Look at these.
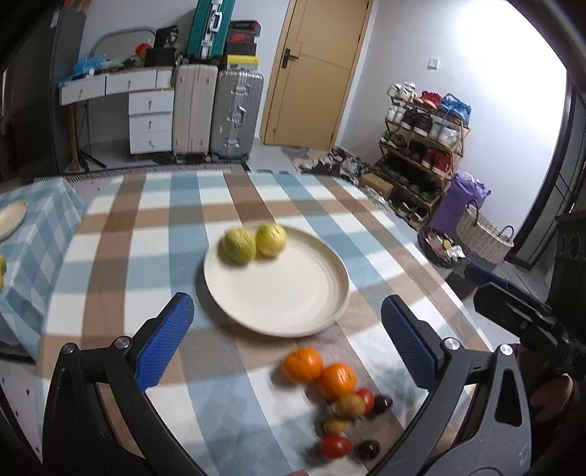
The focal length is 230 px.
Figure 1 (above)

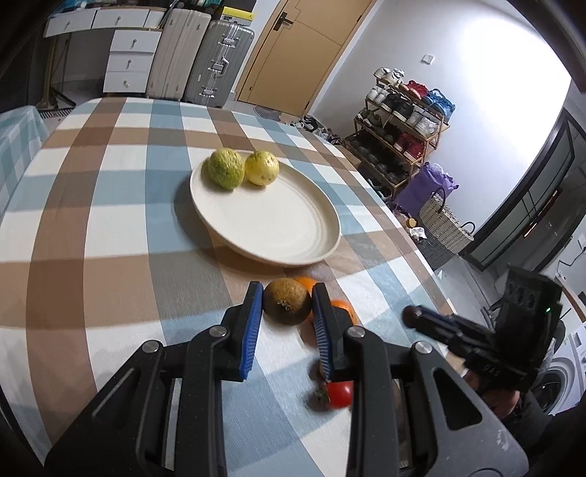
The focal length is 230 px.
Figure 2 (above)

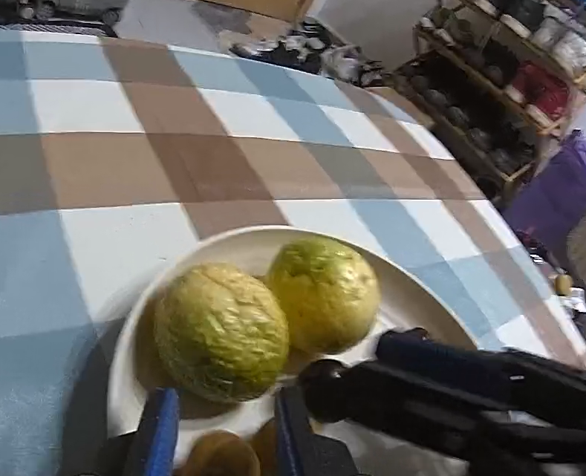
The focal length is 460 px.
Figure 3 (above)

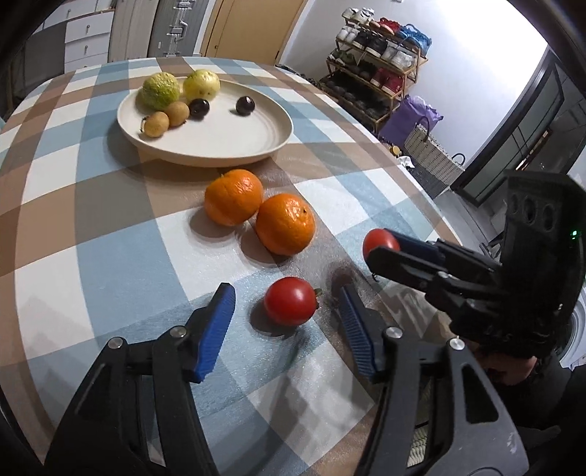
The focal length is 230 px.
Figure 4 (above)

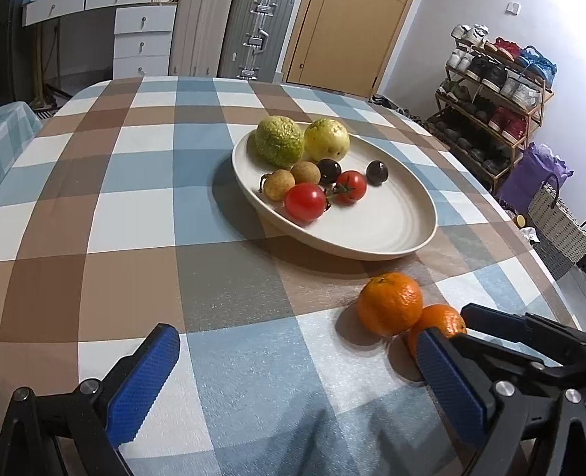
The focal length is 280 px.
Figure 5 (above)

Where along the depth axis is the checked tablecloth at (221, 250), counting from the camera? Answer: 22 centimetres
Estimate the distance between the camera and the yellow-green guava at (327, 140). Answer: 31 centimetres
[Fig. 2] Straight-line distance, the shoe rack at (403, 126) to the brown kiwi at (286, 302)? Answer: 212 centimetres
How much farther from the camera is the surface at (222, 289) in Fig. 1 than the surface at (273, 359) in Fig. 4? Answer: 19 centimetres
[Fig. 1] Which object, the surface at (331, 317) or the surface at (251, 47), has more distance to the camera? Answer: the surface at (251, 47)
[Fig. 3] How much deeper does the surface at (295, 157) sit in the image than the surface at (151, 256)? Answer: 15 centimetres
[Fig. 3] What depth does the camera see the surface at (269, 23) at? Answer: 257 centimetres
